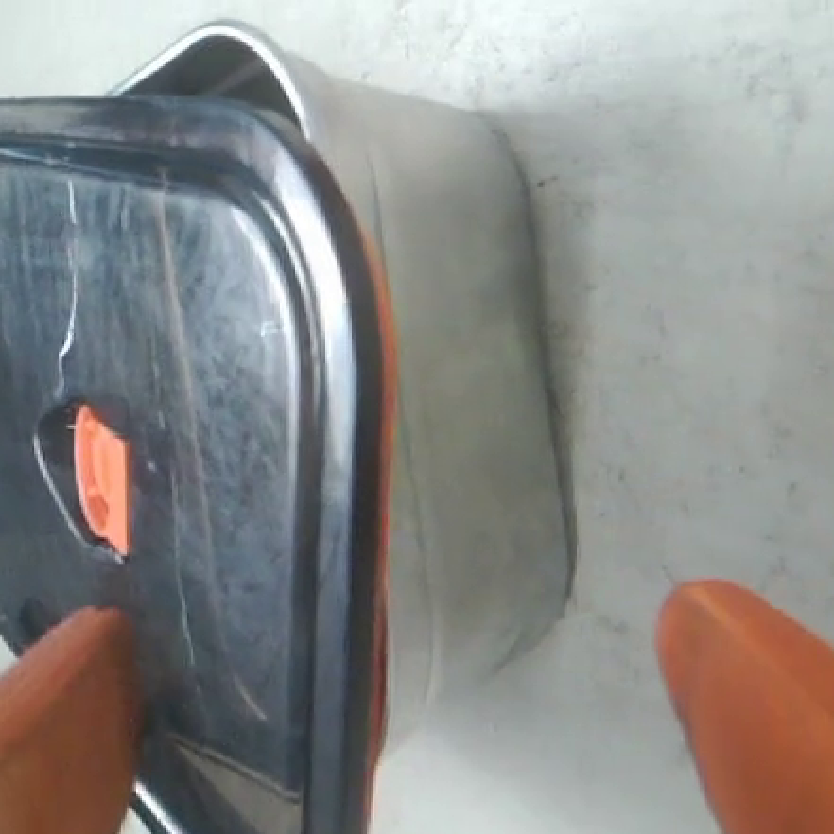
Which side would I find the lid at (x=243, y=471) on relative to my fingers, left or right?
left

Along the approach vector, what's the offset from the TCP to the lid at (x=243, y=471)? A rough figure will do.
0.03 metres

